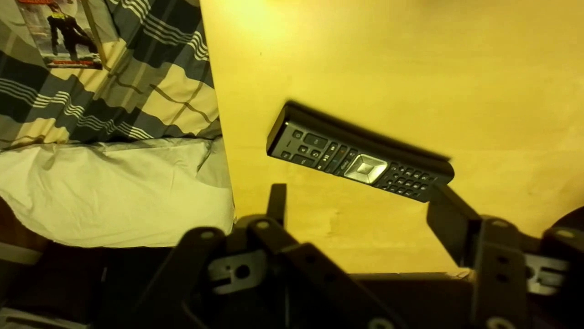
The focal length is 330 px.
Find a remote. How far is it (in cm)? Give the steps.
Pixel: (313, 140)
Endpoints: (354, 180), (368, 131)
Span in pixels = √((368 − 354)² + (180 − 131)²) = 51 px
Physical span ≈ 5.0 cm
Distance = focal length × physical span ÷ span in pixels = 330 × 5.0 ÷ 51 = 32.4 cm
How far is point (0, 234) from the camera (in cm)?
225.4
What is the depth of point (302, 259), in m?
0.094
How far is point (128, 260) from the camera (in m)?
2.282
